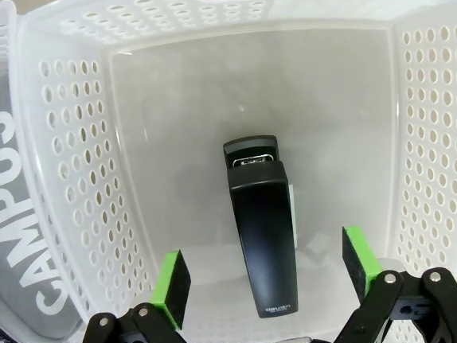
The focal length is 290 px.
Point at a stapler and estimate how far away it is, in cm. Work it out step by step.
Pixel: (263, 234)
Edge pixels: (238, 230), (292, 221)
Size in pixels = √((292 - 238)² + (230 - 221)²) = 55 px
Physical size ≈ 2.7 cm
Depth = focal length × physical size / size in pixels = 290 × 2.7 / 55 = 14.2 cm
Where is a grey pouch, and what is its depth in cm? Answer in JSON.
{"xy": [20, 237], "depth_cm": 14.4}
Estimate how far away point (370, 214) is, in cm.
20.0
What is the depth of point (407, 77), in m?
0.16
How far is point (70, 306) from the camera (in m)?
0.17
